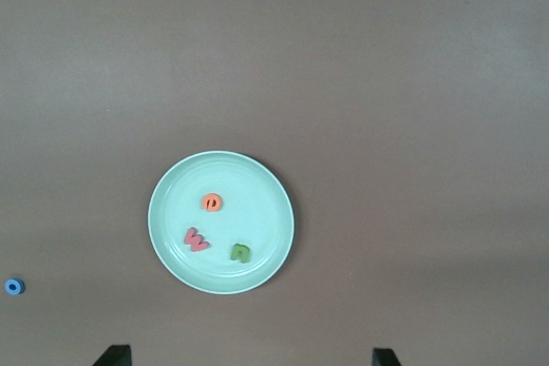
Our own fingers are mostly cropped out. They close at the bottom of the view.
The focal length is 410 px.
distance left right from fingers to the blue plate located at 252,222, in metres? left by 0.026 m
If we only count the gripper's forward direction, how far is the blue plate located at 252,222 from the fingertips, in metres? approximately 0.400 m
